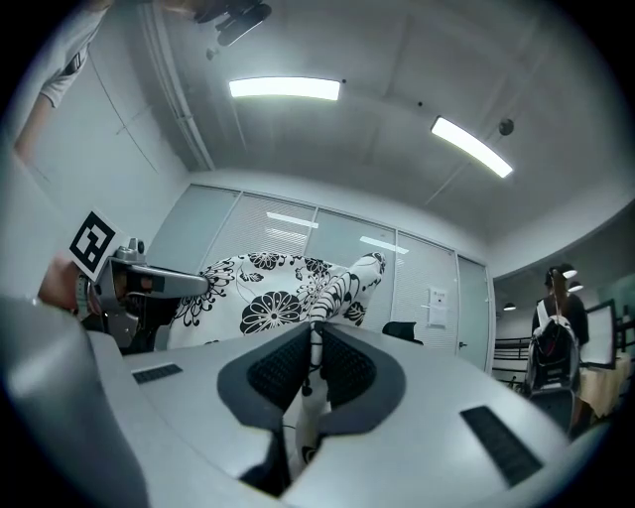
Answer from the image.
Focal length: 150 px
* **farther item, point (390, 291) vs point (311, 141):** Point (311, 141)
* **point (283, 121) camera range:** 1.9 metres
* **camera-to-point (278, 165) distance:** 2.2 metres
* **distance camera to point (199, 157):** 1.8 metres
